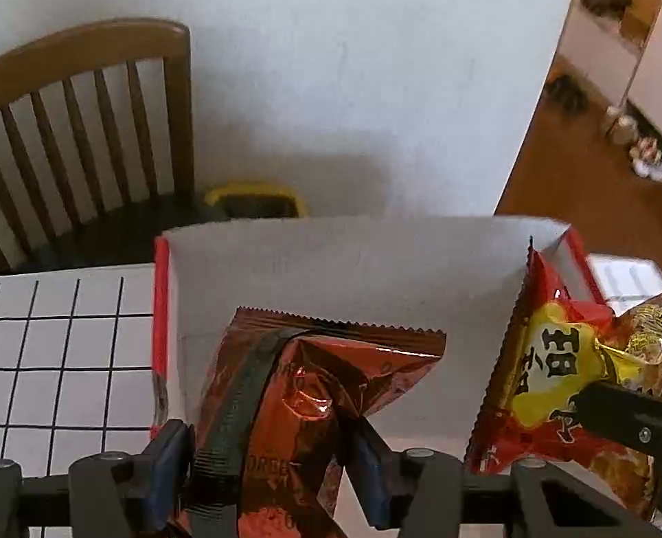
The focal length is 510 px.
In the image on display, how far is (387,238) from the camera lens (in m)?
0.328

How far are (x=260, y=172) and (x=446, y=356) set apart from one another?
868 mm

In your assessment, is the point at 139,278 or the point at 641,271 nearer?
the point at 139,278

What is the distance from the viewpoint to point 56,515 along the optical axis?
0.078 m

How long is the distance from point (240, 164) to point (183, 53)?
0.399 meters

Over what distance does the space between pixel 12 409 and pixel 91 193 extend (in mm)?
623

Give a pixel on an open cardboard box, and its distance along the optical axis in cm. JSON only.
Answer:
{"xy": [340, 255], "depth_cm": 33.2}

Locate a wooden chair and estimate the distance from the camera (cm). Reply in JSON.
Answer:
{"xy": [65, 57], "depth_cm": 65.5}

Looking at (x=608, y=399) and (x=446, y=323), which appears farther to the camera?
(x=446, y=323)

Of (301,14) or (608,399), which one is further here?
(301,14)

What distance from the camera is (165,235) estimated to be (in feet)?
0.949

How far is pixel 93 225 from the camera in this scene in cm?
87.5

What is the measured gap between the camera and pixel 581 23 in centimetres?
234.8

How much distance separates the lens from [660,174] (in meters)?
2.005

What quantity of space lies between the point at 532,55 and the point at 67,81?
96.0 cm

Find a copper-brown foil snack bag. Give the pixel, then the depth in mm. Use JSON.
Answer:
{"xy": [306, 413], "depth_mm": 120}

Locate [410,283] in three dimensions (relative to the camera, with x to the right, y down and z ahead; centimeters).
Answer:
(5.6, 1.0, 36.3)

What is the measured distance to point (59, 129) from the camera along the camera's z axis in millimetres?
751

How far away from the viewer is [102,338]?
35.9cm

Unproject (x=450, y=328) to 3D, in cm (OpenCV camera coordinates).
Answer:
(9.7, 4.6, 40.4)

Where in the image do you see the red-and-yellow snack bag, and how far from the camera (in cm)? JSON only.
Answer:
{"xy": [574, 372], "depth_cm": 17.7}
